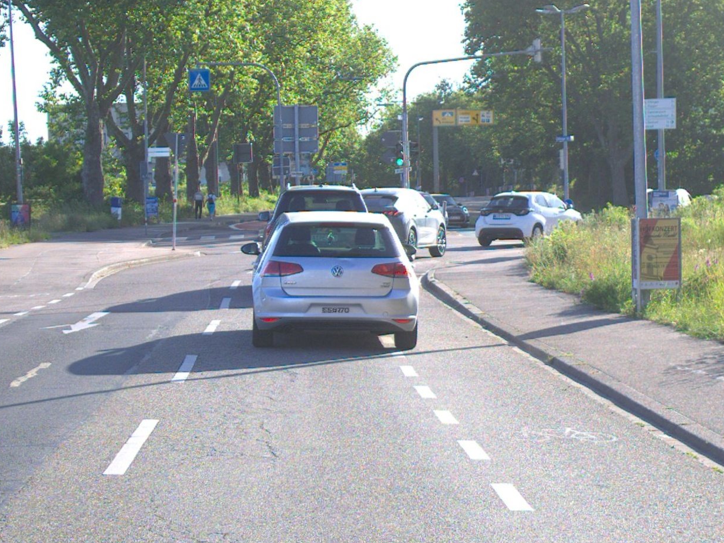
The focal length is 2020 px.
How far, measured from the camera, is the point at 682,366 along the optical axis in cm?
1912

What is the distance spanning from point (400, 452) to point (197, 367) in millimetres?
6859

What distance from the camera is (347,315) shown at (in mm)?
20638

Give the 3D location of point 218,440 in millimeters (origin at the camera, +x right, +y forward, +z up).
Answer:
(-949, 13403, -1110)

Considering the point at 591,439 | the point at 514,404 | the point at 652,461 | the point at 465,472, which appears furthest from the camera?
the point at 514,404

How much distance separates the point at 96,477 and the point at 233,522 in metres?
1.83

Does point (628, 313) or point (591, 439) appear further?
point (628, 313)

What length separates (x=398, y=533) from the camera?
9727mm

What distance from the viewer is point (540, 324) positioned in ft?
85.3

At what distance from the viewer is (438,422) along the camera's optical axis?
581 inches

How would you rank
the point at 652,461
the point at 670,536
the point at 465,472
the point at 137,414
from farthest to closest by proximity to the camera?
the point at 137,414, the point at 652,461, the point at 465,472, the point at 670,536

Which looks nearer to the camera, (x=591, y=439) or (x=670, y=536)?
(x=670, y=536)

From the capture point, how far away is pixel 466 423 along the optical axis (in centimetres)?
1489

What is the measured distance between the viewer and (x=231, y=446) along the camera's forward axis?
1309 cm

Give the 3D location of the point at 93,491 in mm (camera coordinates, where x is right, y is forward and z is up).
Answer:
(-1450, 10933, -1183)

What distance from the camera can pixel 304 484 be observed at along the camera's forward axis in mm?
11397

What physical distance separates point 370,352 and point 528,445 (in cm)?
824

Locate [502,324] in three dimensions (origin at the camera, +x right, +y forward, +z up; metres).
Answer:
(1.86, 26.82, -0.70)

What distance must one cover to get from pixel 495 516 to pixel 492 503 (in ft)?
1.33

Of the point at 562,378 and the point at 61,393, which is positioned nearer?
the point at 61,393

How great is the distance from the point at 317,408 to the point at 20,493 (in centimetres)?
504

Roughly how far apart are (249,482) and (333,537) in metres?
1.89

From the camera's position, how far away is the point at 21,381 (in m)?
18.4
